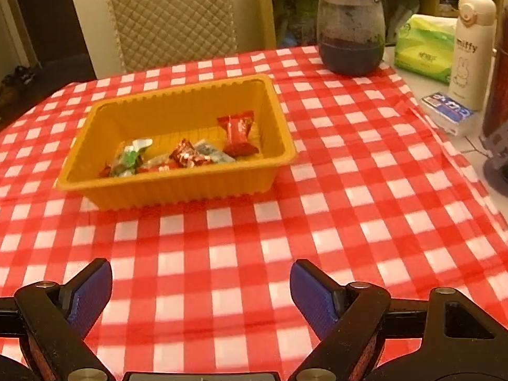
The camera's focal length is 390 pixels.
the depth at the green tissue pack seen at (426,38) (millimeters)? 597 mm.
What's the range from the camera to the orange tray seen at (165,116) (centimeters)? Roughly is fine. 58 cm.
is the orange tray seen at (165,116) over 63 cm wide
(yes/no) No.
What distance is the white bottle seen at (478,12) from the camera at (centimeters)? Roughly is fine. 42 cm.
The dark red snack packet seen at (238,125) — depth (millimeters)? 516 mm.
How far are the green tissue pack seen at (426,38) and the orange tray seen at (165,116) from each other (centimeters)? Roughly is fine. 49 cm.
